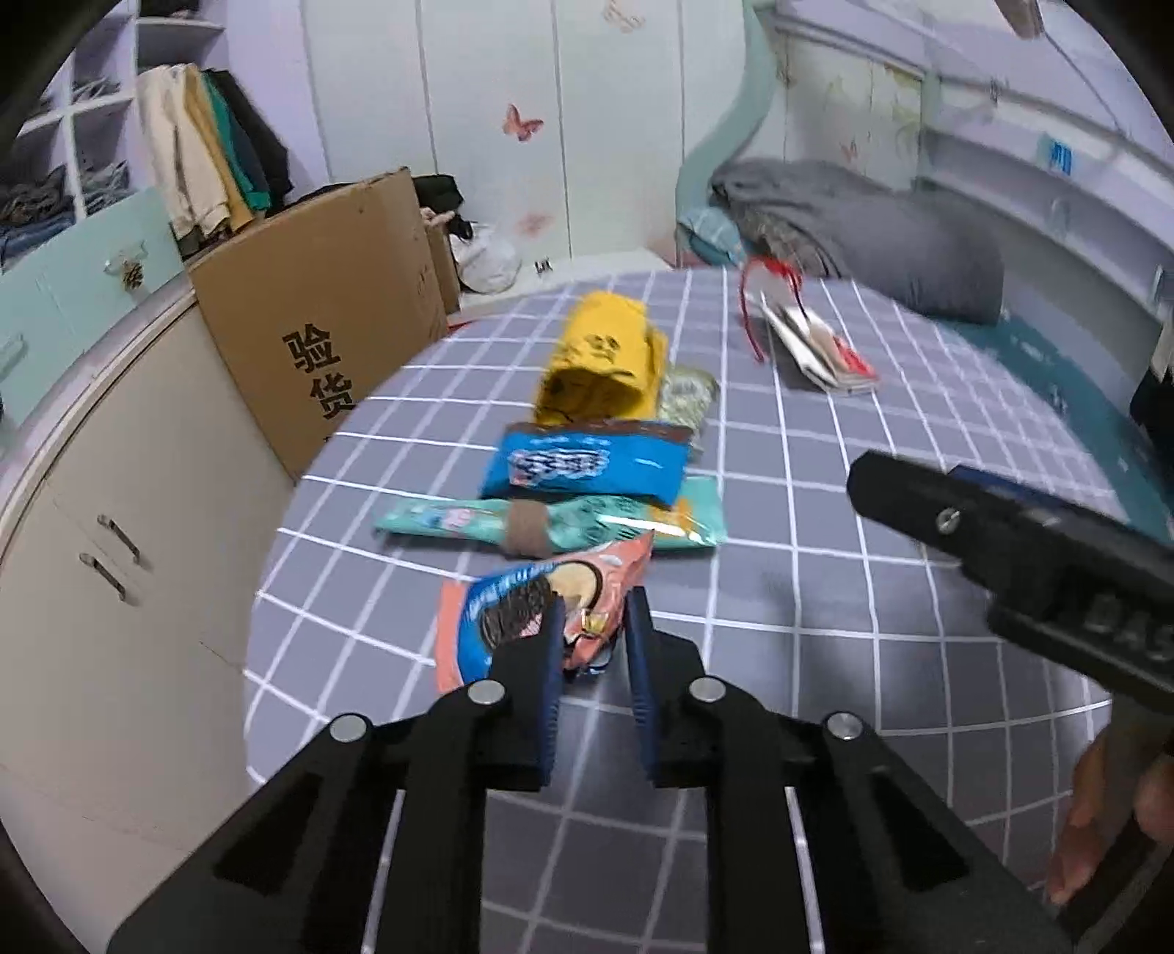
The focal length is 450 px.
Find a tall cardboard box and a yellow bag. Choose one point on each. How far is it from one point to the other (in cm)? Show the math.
Tall cardboard box: at (323, 296), depth ≈ 66.8 cm
Yellow bag: at (605, 369), depth ≈ 20.1 cm
Gap in the image plane ≈ 57.8 cm
Depth gap = 66.8 - 20.1 = 46.7 cm
Total distance = sqrt(gap in the image plane^2 + depth gap^2) = sqrt(57.8^2 + 46.7^2) = 74.3 cm
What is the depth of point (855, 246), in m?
0.82
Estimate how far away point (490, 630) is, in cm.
13.1
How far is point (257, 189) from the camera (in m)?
0.65
